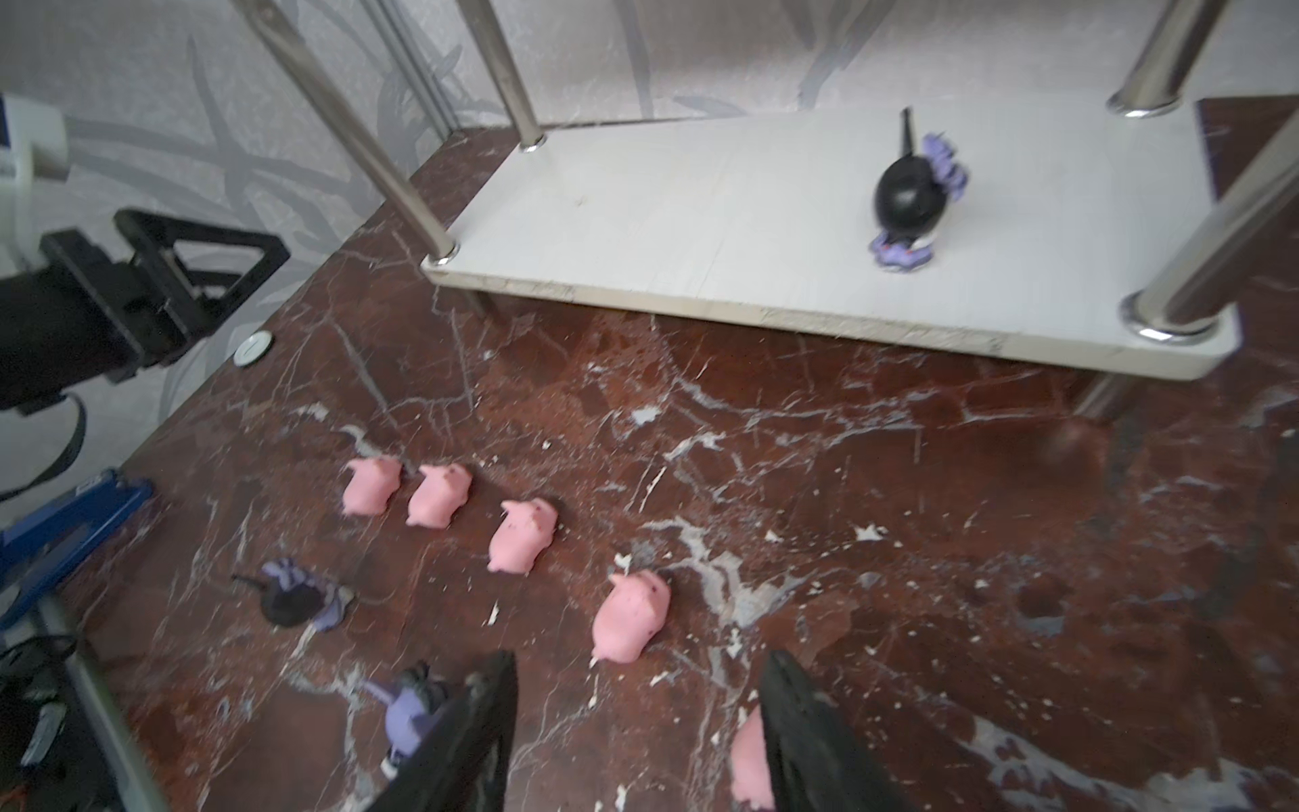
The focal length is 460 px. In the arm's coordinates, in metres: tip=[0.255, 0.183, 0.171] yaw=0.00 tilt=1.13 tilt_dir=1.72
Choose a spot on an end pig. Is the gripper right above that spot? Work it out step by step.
End pig: pixel (747, 762)
Going straight down, the gripper lands at: (736, 734)
Offset right in the picture ~ 0.007 m
Offset up in the picture ~ -0.011 m
Picture right, in the arm's axes = (cos(yaw), sin(yaw)) = (cos(0.00), sin(0.00)) = (1.000, 0.000)
Picture up, in the arm's axes = (-sin(yaw), cos(yaw)) = (0.000, 1.000)
Move = offset right * picture right + offset up * picture up = 0.007 * (1.000, 0.000) + (-0.011) * (0.000, 1.000) = (0.007, -0.011) m
Target = tip + move = (0.255, 0.183) + (0.007, -0.011) = (0.262, 0.172) m
Length of the move = sqrt(0.007**2 + (-0.011)**2) = 0.013 m
Lined up (within 0.02 m)? 0.013 < 0.02, so yes
